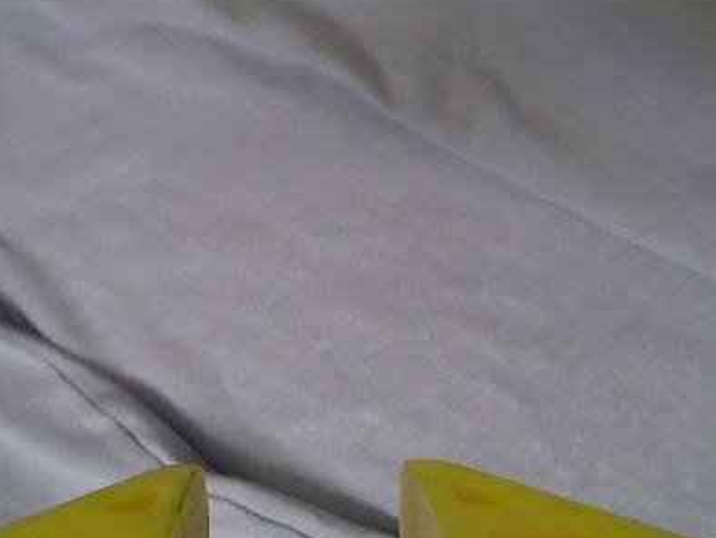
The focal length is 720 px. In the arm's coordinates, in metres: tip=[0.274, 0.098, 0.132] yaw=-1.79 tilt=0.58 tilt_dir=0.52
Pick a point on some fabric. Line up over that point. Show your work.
Fabric: at (300, 138)
Spot straight below the gripper: (468, 335)
Error right in the image ≈ -0.050 m
Error up in the image ≈ 0.058 m
Image right, in the arm's axes = (cos(yaw), sin(yaw)) = (cos(-1.79), sin(-1.79)) = (-0.217, -0.976)
Image up, in the arm's axes = (-sin(yaw), cos(yaw)) = (0.976, -0.217)
Move = error right * image right + error up * image up = -0.050 * (-0.217, -0.976) + 0.058 * (0.976, -0.217) = (0.067, 0.036) m
Goal = tip + move = (0.274, 0.098) + (0.067, 0.036) = (0.341, 0.134) m
Distance to move = sqrt(0.067^2 + 0.036^2) = 0.076 m
Lined up to begin with (within 0.02 m)? 0.076 >= 0.02, so no
